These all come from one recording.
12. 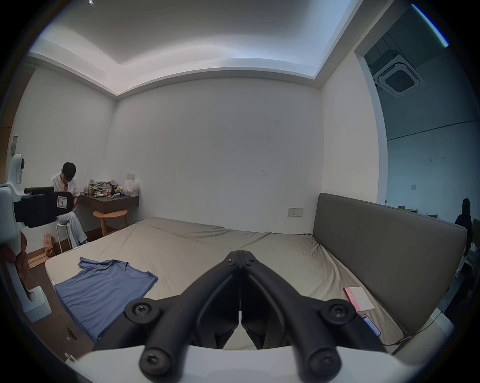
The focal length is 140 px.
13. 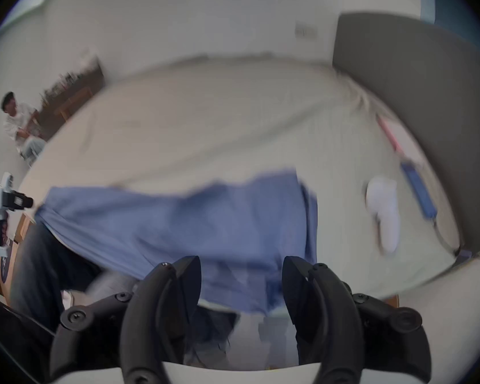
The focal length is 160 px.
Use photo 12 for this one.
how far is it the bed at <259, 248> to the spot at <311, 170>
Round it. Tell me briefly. I get 1.0 m.
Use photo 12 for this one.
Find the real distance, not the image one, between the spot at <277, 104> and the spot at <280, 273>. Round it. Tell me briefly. roughly 1.7 m
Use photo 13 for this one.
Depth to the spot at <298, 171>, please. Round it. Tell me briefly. About 0.3 m from the camera.
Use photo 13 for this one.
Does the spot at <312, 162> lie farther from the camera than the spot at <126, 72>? No.
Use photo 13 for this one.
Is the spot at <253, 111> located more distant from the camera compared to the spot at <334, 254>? Yes.
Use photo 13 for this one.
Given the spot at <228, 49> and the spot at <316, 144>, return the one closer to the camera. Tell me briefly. I'd say the spot at <316, 144>.
